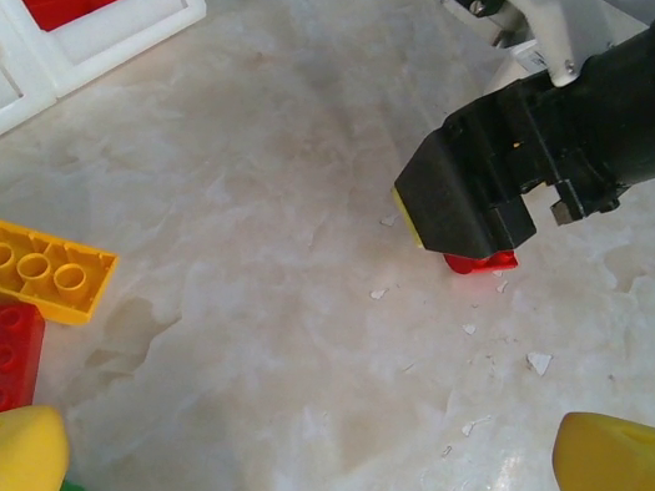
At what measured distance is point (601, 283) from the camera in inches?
12.46

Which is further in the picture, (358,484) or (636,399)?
(636,399)

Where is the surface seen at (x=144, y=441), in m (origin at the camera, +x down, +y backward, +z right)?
(0.082, -0.200, -0.077)

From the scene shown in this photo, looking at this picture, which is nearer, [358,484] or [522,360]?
[358,484]

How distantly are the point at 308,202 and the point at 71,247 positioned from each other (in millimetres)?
131

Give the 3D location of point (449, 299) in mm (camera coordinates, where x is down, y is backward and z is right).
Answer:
(31, -280, 69)

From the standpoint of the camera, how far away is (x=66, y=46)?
0.25 metres

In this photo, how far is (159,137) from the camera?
0.944ft

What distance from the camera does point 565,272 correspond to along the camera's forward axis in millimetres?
314

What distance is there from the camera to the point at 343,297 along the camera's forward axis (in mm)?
263

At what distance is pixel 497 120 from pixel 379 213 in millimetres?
106

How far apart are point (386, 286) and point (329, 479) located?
0.11 m

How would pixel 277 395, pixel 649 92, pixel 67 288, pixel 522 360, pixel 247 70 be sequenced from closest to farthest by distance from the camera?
1. pixel 649 92
2. pixel 67 288
3. pixel 277 395
4. pixel 522 360
5. pixel 247 70

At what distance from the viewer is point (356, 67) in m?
0.37

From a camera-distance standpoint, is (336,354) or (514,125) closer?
(514,125)

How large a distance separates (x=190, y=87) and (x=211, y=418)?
210mm

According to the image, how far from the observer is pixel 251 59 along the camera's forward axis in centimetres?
34.6

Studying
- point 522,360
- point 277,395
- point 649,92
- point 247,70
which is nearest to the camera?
point 649,92

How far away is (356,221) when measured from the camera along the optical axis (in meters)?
0.29

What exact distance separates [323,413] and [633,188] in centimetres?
30.1

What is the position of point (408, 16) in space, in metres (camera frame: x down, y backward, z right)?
(-0.197, -0.428, 0.069)

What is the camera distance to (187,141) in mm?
292

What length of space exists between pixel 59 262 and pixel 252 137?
5.52 inches
